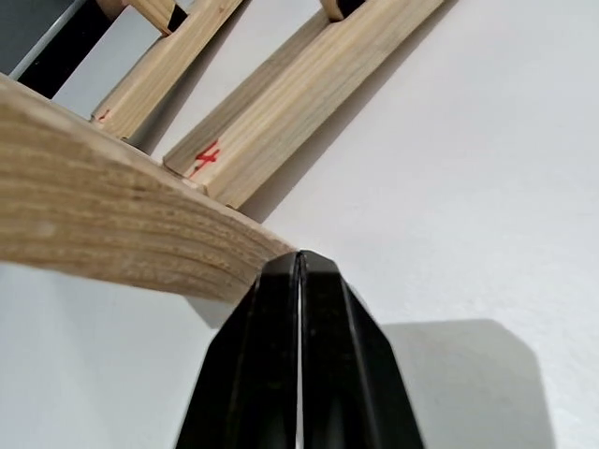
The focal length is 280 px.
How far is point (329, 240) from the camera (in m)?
0.112
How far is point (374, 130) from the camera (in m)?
0.124
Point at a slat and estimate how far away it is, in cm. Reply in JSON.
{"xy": [90, 208], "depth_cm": 6.6}
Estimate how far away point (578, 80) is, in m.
0.092
